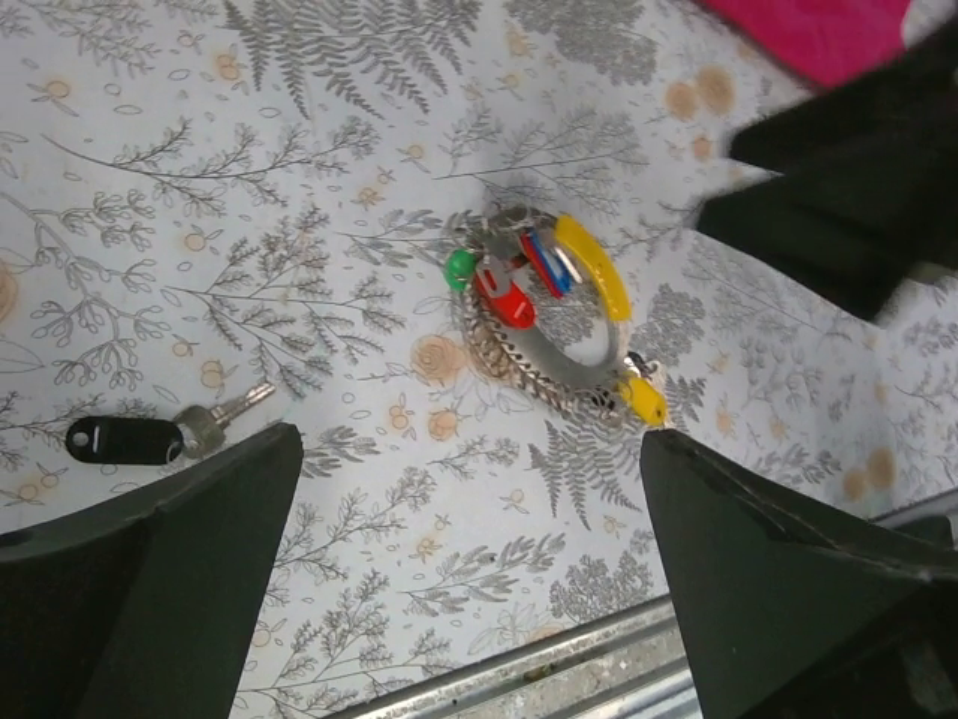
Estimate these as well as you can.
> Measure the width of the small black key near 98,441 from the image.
approx. 21 millimetres
